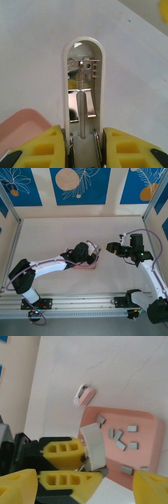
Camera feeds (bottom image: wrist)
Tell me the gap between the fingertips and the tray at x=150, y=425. 235 mm
